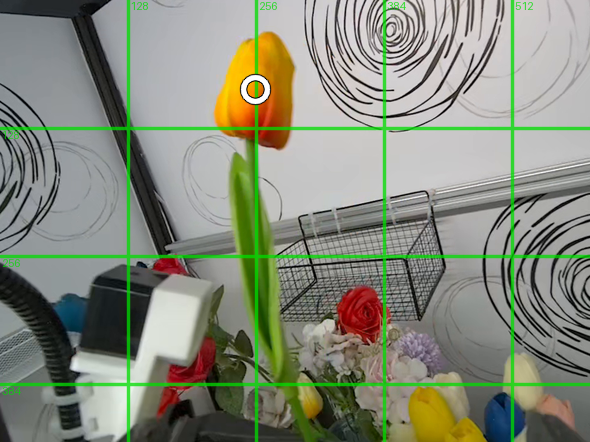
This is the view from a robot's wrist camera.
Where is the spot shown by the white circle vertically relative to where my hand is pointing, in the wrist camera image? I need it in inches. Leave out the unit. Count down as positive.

-2.1

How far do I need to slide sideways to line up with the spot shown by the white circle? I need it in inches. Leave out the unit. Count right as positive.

-1.5

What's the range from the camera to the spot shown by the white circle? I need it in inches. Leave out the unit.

6.3

